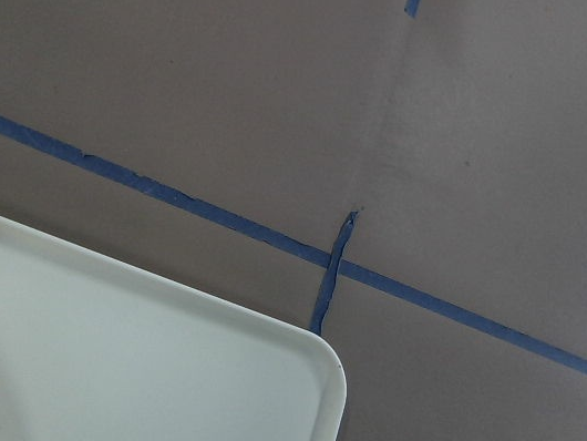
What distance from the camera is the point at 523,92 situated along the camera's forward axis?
1.380ft

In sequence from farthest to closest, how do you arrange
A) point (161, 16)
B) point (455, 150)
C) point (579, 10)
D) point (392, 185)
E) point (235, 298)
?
point (579, 10) > point (455, 150) > point (392, 185) > point (161, 16) > point (235, 298)

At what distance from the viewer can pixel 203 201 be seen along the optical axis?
31.4cm

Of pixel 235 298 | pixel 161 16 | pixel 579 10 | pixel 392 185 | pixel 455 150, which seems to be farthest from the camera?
pixel 579 10

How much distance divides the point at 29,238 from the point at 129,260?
53 mm

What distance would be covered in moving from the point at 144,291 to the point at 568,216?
0.328 meters

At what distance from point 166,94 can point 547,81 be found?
0.314 m

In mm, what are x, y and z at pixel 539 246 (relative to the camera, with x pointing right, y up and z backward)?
(187, -20, -395)

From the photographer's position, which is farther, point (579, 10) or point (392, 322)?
point (579, 10)

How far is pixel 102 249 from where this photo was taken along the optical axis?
28.8 centimetres

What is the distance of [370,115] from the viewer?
14.45 inches

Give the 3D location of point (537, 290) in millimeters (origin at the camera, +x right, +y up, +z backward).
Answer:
(181, -52, -386)

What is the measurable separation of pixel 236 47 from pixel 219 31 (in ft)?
0.048

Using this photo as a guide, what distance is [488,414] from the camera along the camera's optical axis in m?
0.352

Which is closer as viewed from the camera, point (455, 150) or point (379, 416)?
point (379, 416)

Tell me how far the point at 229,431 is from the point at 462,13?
0.355 m

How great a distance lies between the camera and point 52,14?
30.5 cm

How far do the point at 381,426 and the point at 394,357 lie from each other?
0.141ft

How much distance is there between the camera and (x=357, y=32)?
37.8 cm

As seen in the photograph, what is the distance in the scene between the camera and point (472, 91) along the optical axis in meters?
0.403

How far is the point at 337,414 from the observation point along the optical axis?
1.000 feet

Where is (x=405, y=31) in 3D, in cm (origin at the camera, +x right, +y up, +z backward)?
(8.5, 14.3, -39.3)

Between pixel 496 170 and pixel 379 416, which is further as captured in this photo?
pixel 496 170
